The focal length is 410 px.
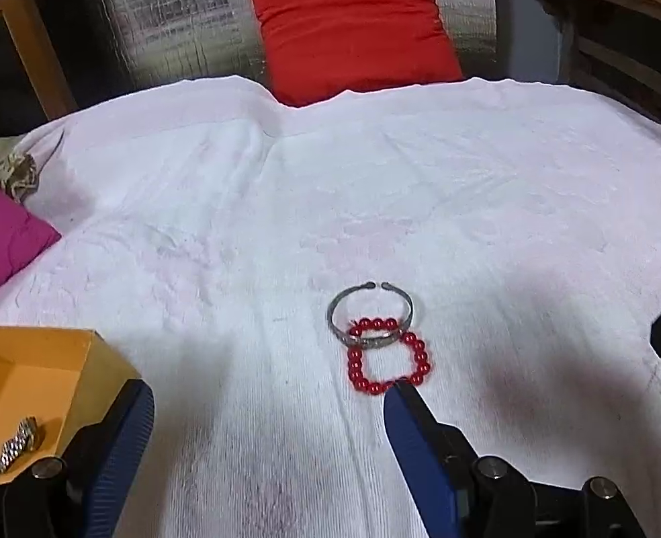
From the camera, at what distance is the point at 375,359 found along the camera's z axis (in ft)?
0.91

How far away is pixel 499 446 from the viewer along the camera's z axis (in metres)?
0.22

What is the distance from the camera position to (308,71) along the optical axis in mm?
745

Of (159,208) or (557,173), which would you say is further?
(159,208)

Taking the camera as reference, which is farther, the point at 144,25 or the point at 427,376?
the point at 144,25

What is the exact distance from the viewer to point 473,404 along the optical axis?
0.24m

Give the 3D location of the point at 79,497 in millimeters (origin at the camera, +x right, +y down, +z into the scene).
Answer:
(-47, 45, 61)

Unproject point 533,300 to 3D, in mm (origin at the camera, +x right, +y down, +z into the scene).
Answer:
(158, 23, 290)

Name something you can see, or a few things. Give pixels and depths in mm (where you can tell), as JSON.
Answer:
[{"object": "silver bangle", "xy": [371, 314]}, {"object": "red cushion", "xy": [349, 19], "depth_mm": 739}, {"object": "pale pink towelling cover", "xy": [500, 194], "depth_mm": 388}, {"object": "metal watch", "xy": [15, 448], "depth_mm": 221}, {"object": "red bead bracelet", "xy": [391, 363]}]

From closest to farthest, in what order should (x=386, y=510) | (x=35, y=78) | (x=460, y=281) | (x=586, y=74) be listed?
(x=386, y=510), (x=460, y=281), (x=35, y=78), (x=586, y=74)

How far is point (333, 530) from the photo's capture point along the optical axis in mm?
197

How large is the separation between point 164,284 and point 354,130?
338mm

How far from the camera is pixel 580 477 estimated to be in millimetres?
191

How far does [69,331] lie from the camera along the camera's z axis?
9.27 inches

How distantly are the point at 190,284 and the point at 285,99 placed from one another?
54.4 centimetres

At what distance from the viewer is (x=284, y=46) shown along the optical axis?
0.75 m

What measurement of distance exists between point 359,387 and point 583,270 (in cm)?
21.6

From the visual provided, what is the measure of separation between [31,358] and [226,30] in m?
0.90
